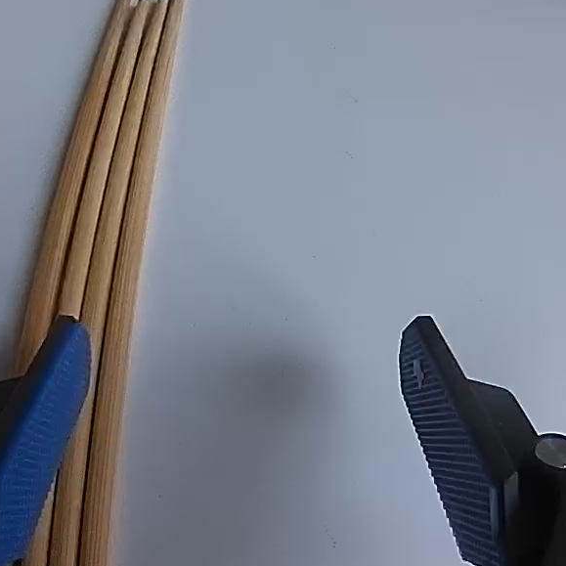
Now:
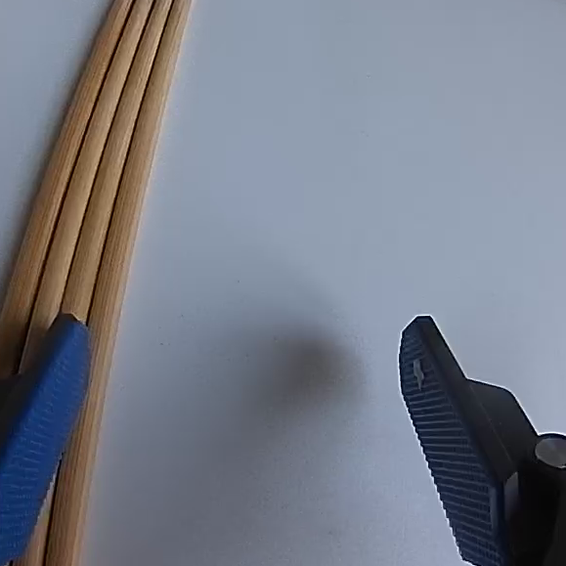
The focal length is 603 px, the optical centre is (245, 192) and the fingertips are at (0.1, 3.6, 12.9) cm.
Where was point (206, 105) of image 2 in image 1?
[199, 137]
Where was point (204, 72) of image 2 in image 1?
[195, 106]
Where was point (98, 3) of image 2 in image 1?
[87, 50]
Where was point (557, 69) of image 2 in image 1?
[544, 65]
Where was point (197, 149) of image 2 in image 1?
[194, 179]
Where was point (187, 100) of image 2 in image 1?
[181, 131]
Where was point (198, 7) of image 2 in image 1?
[185, 41]
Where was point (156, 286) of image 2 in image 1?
[164, 311]
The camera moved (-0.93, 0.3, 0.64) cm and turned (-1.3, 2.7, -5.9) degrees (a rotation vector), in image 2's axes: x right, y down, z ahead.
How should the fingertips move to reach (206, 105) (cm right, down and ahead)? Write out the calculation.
Same point in image 1: (199, 137)
Lens distortion: small
With the camera's turn undone = (199, 137) rotated by (1.3, -2.7, 5.9) degrees = (177, 117)
Disparity in x = 177 − 206 = -29 px
Pixels from centre = 177 − 245 = -68 px
Depth = (focal length × move right − pixels from centre × move ahead) ÷ disparity = (603 × (-0.93) − (-68) × 0.64) ÷ (-29) = (-560.79 − (-43.52)) ÷ (-29) = -517.27 ÷ (-29) = 17.8 cm
Right of the camera = (x − centre x) × depth ÷ focal length = (206 − 245) × 17.8 ÷ 603 = -1.2 cm
Down from the camera = (y − centre y) × depth ÷ focal length = (105 − 192) × 17.8 ÷ 603 = -2.6 cm
From the fingertips = (right, down, depth) − fingertips = (-1.2, -2.6, 17.8) − (0.1, 3.6, 12.9) = (-1.3, -6.2, 4.9) cm
Would closing now pinch that exact spot? no
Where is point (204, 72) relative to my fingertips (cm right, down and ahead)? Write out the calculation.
Same point in image 1: (195, 106)
Lens distortion: small
With the camera's turn undone = (195, 106) rotated by (1.3, -2.7, 5.9) degrees = (176, 85)
Disparity in x = 176 − 204 = -28 px
Pixels from centre = 176 − 245 = -69 px
Depth = (focal length × move right − pixels from centre × move ahead) ÷ disparity = (603 × (-0.93) − (-69) × 0.64) ÷ (-28) = (-560.79 − (-44.16)) ÷ (-28) = -516.63 ÷ (-28) = 18.5 cm
Right of the camera = (x − centre x) × depth ÷ focal length = (204 − 245) × 18.5 ÷ 603 = -1.3 cm
Down from the camera = (y − centre y) × depth ÷ focal length = (72 − 192) × 18.5 ÷ 603 = -3.7 cm
From the fingertips = (right, down, depth) − fingertips = (-1.3, -3.7, 18.5) − (0.1, 3.6, 12.9) = (-1.4, -7.3, 5.6) cm
Would closing now pinch that exact spot? no
